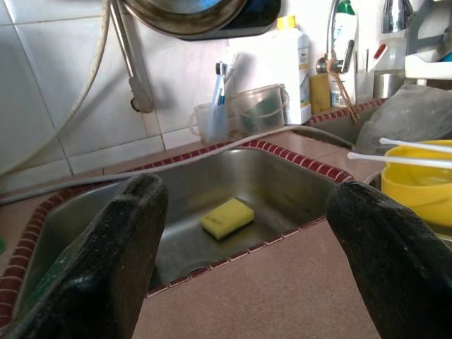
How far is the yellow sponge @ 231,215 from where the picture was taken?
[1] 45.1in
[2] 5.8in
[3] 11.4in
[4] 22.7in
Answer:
[4] 22.7in
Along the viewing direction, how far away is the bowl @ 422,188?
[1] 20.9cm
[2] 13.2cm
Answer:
[1] 20.9cm
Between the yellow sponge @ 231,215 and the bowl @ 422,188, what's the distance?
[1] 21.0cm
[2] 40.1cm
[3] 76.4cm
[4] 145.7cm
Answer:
[2] 40.1cm
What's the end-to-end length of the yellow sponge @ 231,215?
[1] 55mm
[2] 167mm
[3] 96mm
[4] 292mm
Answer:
[3] 96mm
